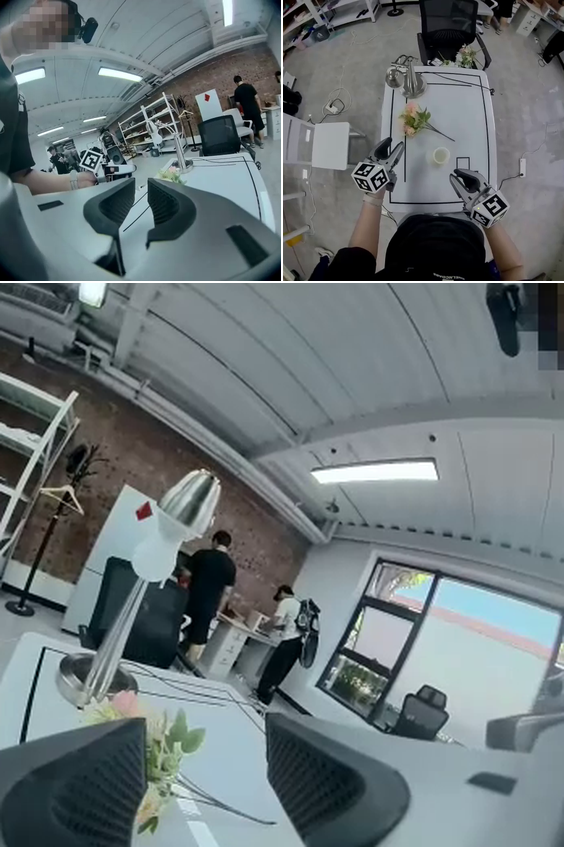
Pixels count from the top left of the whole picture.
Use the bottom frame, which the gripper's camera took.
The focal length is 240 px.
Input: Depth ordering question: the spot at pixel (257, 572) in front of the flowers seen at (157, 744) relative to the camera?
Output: no
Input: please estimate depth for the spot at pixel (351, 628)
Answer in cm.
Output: Around 358.6 cm.
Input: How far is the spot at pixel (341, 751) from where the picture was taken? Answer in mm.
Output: The depth is 76 mm.
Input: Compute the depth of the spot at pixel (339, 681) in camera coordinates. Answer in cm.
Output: Approximately 330.5 cm.
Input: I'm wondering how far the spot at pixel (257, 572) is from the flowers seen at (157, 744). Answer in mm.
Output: 3589 mm
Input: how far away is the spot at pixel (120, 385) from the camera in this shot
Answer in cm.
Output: Around 186.0 cm.
